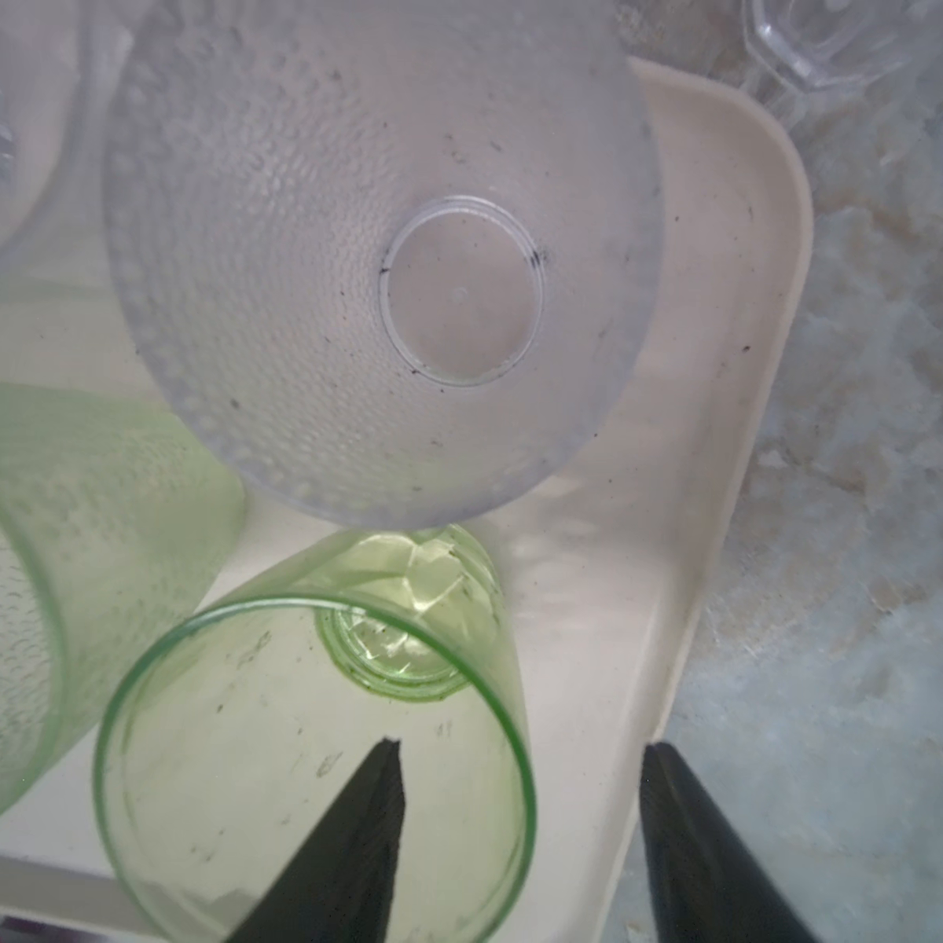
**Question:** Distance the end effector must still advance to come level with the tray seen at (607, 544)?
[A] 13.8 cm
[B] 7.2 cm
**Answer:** [B] 7.2 cm

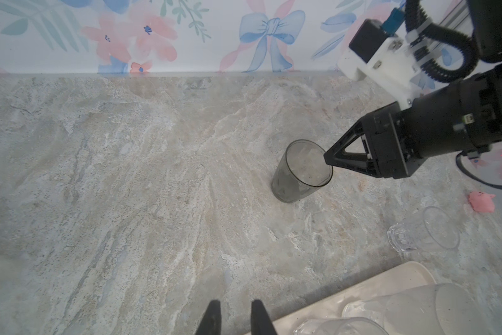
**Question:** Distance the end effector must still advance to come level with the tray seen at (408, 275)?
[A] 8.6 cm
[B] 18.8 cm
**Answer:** [B] 18.8 cm

